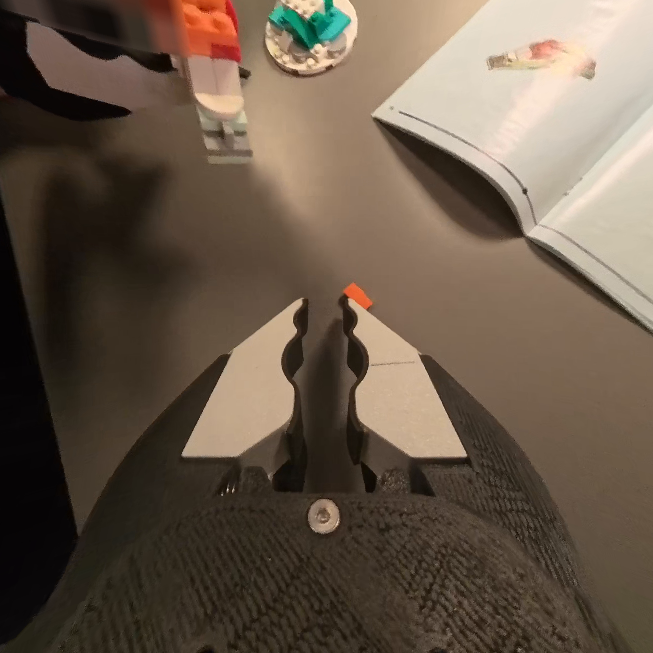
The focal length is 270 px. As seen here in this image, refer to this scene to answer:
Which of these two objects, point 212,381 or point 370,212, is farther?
point 370,212

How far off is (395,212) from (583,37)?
134 millimetres

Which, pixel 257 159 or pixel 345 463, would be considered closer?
pixel 345 463

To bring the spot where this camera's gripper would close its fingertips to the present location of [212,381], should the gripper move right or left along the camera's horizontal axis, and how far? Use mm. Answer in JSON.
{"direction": "left", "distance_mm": 35}

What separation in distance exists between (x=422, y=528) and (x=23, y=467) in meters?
0.237

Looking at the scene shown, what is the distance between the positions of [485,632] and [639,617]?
0.174 meters

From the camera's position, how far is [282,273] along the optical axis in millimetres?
169

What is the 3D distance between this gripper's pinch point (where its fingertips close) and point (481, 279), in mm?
90

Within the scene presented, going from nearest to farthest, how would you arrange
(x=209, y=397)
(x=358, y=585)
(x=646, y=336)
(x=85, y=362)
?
(x=358, y=585) < (x=209, y=397) < (x=646, y=336) < (x=85, y=362)

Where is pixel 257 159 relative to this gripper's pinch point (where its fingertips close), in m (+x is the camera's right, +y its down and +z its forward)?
(-0.046, -0.098, 0.029)

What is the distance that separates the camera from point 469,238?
160 millimetres

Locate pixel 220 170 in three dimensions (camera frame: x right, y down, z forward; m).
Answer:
(-0.071, -0.105, 0.184)

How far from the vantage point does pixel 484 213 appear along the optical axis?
161 millimetres

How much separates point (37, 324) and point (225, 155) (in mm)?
184

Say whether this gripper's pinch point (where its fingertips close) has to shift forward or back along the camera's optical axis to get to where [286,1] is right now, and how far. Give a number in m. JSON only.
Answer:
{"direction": "forward", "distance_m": 0.024}

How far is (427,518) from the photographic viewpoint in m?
0.050

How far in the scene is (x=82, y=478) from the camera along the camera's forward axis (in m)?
0.161

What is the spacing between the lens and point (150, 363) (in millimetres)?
169

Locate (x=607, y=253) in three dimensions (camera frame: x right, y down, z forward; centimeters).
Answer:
(15.0, -3.9, 14.6)

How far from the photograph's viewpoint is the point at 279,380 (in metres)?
0.085

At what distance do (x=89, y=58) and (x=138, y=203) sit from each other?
0.261 feet

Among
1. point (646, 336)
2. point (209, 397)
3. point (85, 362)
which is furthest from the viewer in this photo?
point (85, 362)

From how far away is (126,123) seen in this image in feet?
0.648

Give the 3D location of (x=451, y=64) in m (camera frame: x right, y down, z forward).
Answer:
(0.078, -0.164, 0.171)

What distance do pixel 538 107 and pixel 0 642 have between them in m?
0.521

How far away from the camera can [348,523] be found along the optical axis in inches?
1.94

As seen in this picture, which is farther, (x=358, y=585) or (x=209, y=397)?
(x=209, y=397)
